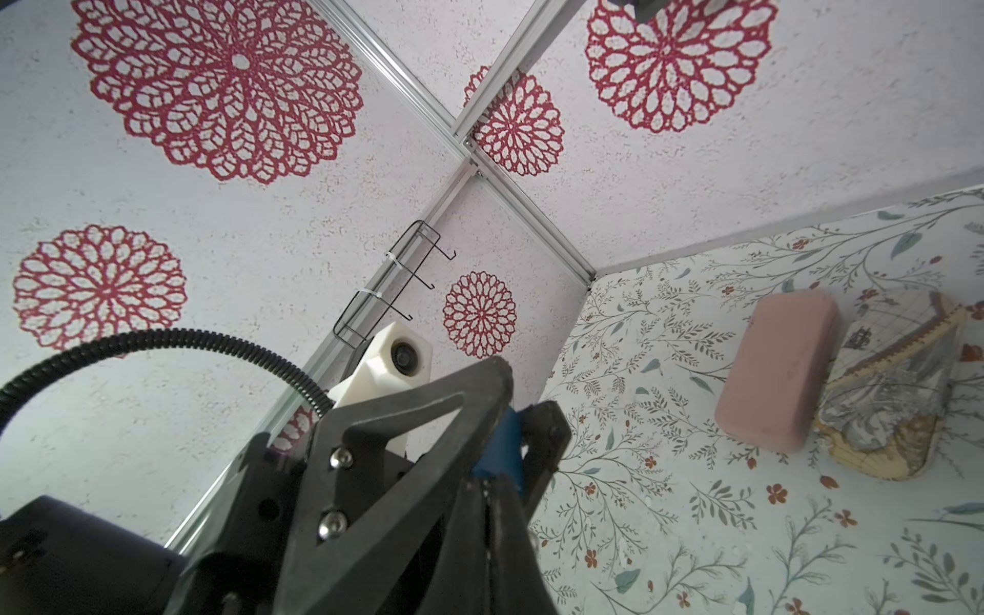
> Estimate the straight-line distance from the gripper tips to the pink case @ 777,367. I need it in meters. Round it. Digits only.
0.38
> Is the map-print pouch @ 895,393 positioned less than 0.6 metres from the arm's fingertips?
Yes
